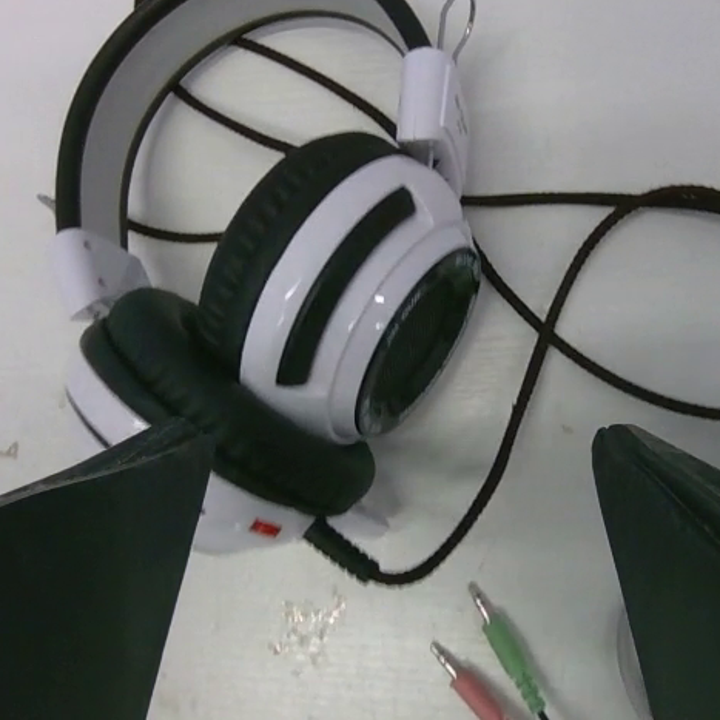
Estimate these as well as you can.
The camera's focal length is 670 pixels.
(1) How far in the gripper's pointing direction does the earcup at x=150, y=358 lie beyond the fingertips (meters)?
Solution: 0.03 m
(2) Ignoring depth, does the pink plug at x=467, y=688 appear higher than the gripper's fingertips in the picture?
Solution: no
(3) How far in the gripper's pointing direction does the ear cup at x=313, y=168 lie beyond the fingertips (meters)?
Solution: 0.07 m
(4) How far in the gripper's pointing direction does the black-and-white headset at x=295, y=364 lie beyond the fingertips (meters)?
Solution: 0.03 m
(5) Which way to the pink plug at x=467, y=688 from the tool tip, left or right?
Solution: right
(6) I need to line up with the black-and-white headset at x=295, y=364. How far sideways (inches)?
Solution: left by 1 in
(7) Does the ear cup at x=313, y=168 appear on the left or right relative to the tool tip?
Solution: left
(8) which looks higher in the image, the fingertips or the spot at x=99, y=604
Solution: the fingertips
